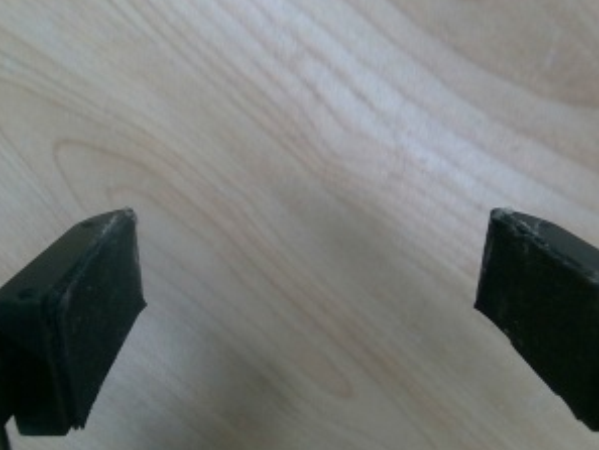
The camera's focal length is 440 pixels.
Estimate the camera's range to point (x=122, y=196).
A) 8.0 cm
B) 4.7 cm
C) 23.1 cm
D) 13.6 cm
D) 13.6 cm
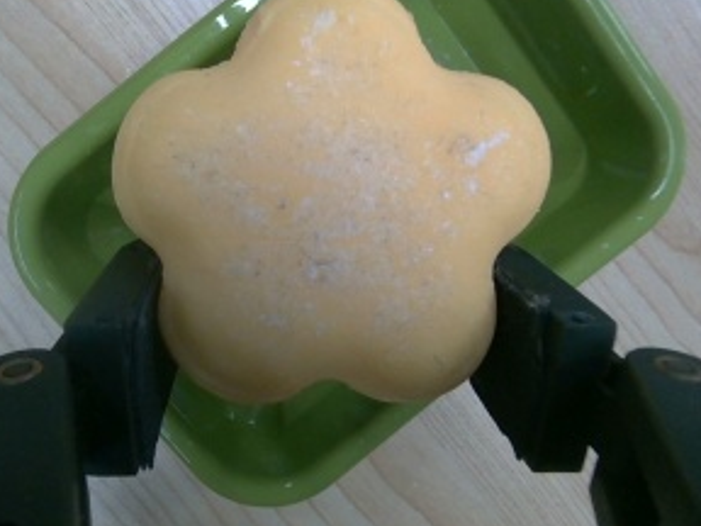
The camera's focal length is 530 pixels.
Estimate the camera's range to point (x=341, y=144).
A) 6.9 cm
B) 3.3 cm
A) 6.9 cm
